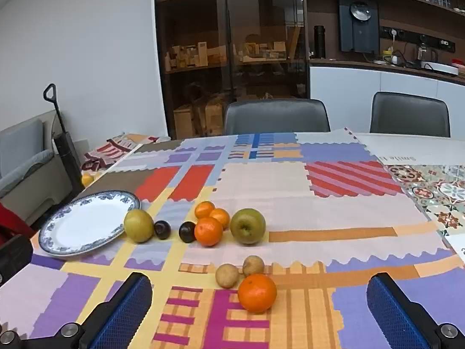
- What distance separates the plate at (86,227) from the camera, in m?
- Approx. 0.400 m.
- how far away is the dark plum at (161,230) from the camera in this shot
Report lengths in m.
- Approx. 0.367 m.
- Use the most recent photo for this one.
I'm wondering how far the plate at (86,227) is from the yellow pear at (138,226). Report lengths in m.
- Approx. 0.148 m.
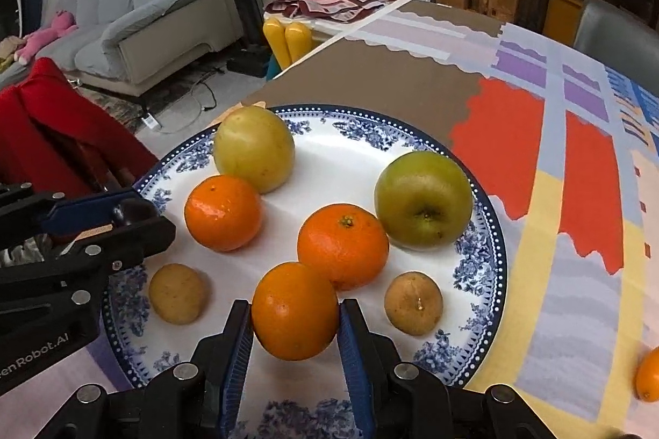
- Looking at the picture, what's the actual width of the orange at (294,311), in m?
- Approx. 0.029 m.
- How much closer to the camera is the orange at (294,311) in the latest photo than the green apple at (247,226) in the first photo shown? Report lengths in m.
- 0.240 m.
